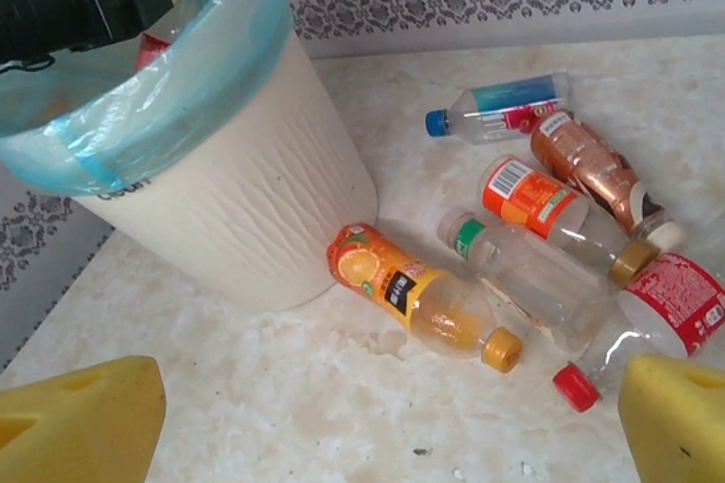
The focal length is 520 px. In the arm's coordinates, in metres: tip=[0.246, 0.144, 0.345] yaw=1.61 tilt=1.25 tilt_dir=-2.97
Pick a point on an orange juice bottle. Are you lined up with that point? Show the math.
Orange juice bottle: pixel (422, 300)
Going straight down, the gripper lands: below the image
Offset right in the image ≈ -0.082 m
Offset up in the image ≈ 0.192 m
Image right, in the arm's axes = (cos(yaw), sin(yaw)) = (cos(1.61), sin(1.61)) = (-0.039, 0.999)
Image up, in the arm's axes = (-sin(yaw), cos(yaw)) = (-0.999, -0.039)
Move = offset right × image right + offset up × image up = -0.082 × (-0.039, 0.999) + 0.192 × (-0.999, -0.039) = (-0.189, -0.089) m
Target = tip + move = (0.246, 0.144) + (-0.189, -0.089) = (0.057, 0.055) m
Length of the move = √((-0.189)² + (-0.089)²) = 0.209 m
Lined up (within 0.02 m)? 0.209 ≥ 0.02, so no
